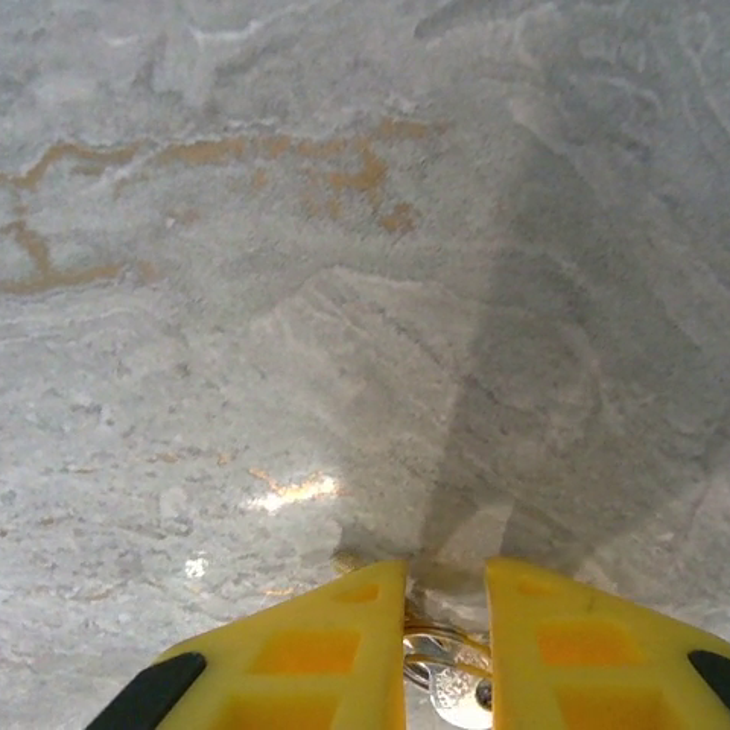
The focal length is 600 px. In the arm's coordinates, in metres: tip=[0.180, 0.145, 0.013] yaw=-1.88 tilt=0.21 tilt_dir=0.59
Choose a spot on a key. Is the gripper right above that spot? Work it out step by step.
Key: at (449, 679)
Where the gripper would land: (451, 578)
Error right in the image ≈ -0.001 m
Error up in the image ≈ -0.020 m
Image right, in the arm's axes = (cos(yaw), sin(yaw)) = (cos(-1.88), sin(-1.88)) = (-0.304, -0.953)
Image up, in the arm's axes = (-sin(yaw), cos(yaw)) = (0.953, -0.304)
Move = error right × image right + error up × image up = -0.001 × (-0.304, -0.953) + (-0.020) × (0.953, -0.304) = (-0.019, 0.007) m
New position = tip + move = (0.180, 0.145) + (-0.019, 0.007) = (0.161, 0.152) m
Length of the move = √((-0.019)² + 0.007²) = 0.02025 m
Lined up (within 0.02 m)? 0.02025 ≥ 0.02, so no
